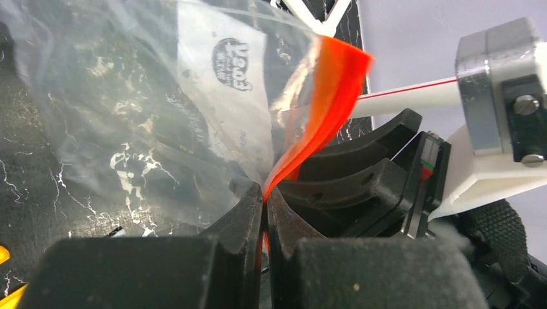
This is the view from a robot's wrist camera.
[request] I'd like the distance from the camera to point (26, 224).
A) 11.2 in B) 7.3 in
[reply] A
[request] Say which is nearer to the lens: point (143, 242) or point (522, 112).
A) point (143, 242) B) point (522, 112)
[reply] A
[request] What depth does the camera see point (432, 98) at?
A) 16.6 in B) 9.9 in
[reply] B
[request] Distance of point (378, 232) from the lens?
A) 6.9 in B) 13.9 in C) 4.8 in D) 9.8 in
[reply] C
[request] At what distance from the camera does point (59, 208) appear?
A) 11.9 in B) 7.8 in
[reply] A
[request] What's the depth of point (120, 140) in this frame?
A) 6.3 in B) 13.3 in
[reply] B
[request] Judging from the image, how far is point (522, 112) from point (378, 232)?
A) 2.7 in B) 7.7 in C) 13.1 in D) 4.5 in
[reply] A
